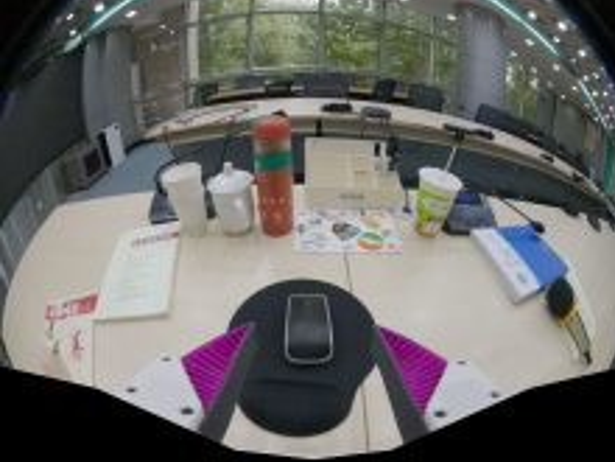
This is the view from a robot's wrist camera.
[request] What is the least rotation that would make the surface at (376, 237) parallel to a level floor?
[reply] 1 degree
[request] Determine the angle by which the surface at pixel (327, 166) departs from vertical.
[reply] 59 degrees
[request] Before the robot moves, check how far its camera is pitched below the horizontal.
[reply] 38 degrees
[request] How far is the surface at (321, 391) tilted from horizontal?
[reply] 9 degrees
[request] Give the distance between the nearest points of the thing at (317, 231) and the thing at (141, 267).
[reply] 22.9 centimeters
